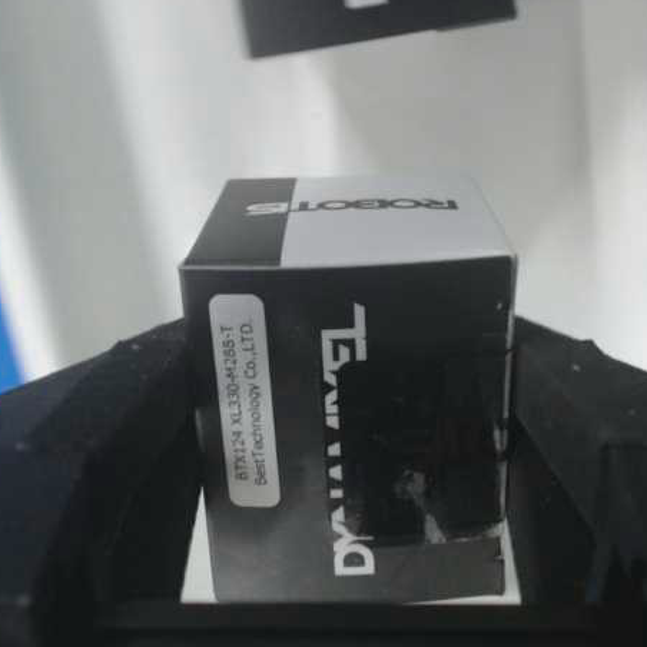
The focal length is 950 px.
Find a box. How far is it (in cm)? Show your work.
Pixel: (348, 299)
Edges: (198, 390), (508, 390)
Size in pixels = 508 - 198 = 310 px
Real size: about 4.2 cm
Depth = focal length * real size / size in pixels = 950 * 4.2 / 310 = 12.9 cm
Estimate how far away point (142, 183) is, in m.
0.226
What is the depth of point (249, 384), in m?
0.129
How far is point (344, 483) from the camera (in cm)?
13.4
